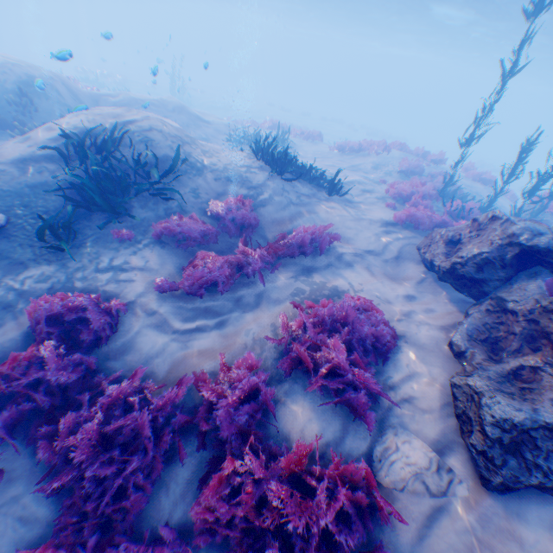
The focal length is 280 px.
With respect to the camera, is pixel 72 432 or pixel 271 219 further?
pixel 271 219

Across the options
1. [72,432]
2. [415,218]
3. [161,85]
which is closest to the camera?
[72,432]

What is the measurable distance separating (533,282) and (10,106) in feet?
59.0

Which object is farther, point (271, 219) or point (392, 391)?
point (271, 219)

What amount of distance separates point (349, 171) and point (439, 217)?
698cm

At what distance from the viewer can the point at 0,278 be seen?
16.0 ft

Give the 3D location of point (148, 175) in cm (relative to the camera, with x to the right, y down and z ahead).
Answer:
(-328, -257, 707)

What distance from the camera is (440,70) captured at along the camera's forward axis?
70.9m

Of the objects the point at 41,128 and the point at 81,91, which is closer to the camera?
the point at 41,128

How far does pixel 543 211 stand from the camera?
1246 centimetres

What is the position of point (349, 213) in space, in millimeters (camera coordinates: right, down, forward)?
(2395, -2055, 9070)

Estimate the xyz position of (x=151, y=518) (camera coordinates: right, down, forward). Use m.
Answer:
(-1.59, 3.08, 3.52)

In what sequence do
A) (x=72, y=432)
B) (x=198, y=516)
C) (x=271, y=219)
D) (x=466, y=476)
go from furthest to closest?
(x=271, y=219) > (x=72, y=432) > (x=466, y=476) > (x=198, y=516)

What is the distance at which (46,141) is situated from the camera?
712 centimetres

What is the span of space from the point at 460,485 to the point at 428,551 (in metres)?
0.79

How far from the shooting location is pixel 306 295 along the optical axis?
5891 millimetres

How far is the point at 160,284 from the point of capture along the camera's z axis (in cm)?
528

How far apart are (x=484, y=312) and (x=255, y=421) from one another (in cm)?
451

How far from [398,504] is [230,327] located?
3.46m

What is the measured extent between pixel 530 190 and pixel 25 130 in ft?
60.5

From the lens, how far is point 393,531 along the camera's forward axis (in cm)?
308

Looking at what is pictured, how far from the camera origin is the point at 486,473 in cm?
320

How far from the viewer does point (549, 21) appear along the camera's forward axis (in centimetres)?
2333
